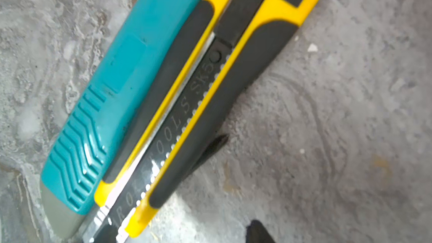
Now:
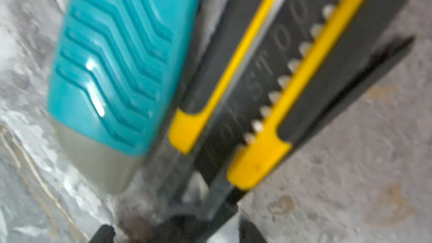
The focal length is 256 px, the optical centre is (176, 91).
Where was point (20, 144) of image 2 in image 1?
[26, 185]
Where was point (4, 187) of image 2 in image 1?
[8, 214]
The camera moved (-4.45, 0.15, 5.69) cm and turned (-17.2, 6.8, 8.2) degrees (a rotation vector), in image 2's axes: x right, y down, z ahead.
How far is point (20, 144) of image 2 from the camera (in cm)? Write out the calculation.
In image 1: (26, 185)
Lens distortion: small, but non-square pixels can throw off triangulation
Depth by eye ≈ 9.7 cm
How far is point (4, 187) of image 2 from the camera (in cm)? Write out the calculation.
In image 1: (8, 214)
Lens distortion: small, but non-square pixels can throw off triangulation
Depth by eye ≈ 10.5 cm
